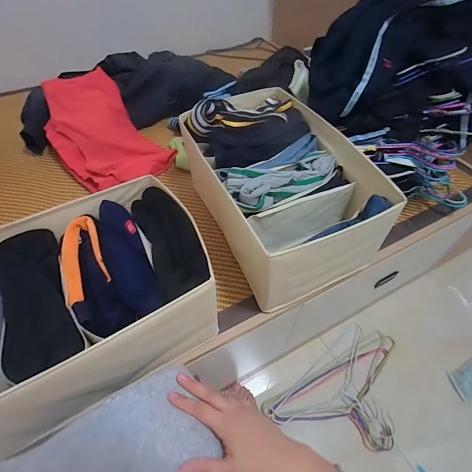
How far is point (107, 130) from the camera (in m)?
0.74
